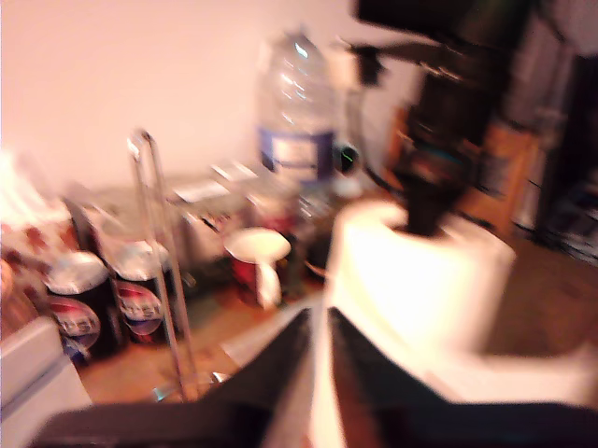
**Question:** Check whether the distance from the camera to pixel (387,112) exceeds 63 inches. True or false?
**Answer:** false

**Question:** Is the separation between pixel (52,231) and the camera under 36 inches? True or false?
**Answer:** true

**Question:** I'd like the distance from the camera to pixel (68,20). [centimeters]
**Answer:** Close to 57.8 centimeters.

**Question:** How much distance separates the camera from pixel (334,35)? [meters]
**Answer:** Close to 0.868 meters.

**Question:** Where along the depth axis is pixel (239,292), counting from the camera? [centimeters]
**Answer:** Around 58.7 centimeters.

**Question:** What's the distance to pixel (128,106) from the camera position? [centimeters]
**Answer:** Estimated at 66.2 centimeters.

